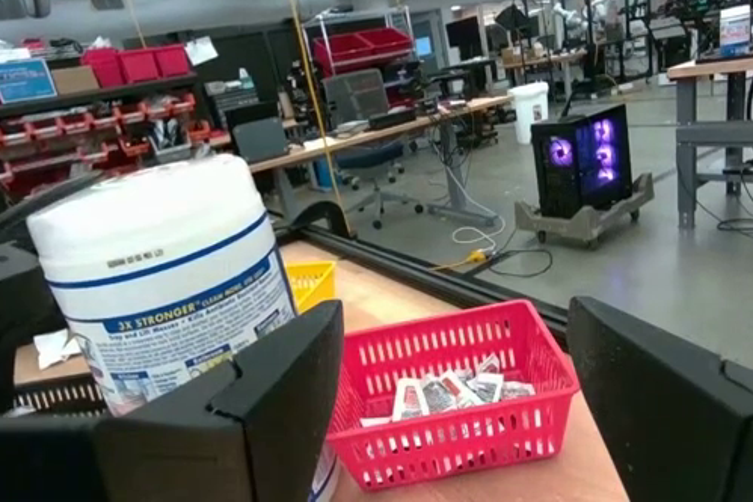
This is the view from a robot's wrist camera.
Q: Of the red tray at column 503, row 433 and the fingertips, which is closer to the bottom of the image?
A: the red tray at column 503, row 433
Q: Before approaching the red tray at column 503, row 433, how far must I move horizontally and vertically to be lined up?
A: 4.6 cm right, then 15.1 cm down
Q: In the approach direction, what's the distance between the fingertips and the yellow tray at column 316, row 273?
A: 38.9 cm
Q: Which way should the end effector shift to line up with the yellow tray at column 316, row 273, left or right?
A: left
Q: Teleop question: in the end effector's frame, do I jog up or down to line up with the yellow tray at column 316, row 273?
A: down
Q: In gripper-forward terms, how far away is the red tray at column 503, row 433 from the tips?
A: 12.6 cm
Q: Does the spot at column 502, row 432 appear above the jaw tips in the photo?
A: no
